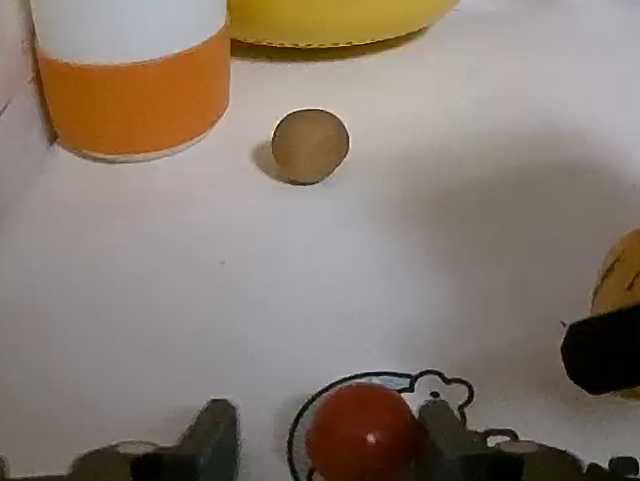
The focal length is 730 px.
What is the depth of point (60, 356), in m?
0.191
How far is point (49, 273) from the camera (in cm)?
22.0
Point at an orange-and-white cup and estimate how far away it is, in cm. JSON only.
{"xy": [125, 10], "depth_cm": 23.8}
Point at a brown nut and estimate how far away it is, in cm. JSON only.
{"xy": [310, 142], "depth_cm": 25.6}
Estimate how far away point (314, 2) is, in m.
0.320
